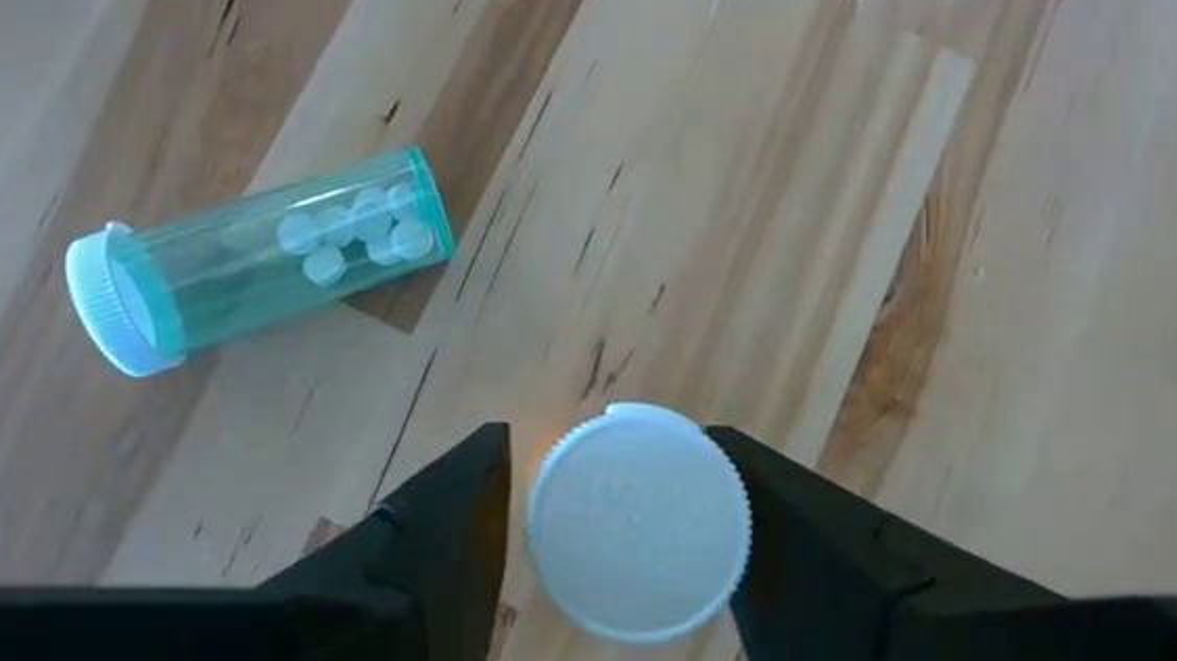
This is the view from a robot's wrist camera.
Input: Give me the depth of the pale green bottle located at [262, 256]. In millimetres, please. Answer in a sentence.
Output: The z-distance from the camera to the pale green bottle located at [262, 256] is 128 mm.
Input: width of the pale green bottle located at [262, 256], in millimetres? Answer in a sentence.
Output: A grasp on the pale green bottle located at [262, 256] requires a jaw opening of about 25 mm.
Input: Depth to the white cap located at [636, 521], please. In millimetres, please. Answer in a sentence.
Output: Looking through the camera, the white cap located at [636, 521] is about 76 mm away.
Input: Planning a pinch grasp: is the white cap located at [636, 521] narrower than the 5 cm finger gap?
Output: Yep
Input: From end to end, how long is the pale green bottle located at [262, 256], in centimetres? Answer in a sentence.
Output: The true length of the pale green bottle located at [262, 256], not its pixel size, is 6.5 cm.
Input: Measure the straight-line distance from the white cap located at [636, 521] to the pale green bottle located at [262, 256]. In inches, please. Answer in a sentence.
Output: A straight line from the white cap located at [636, 521] to the pale green bottle located at [262, 256] would be 3.6 in long.
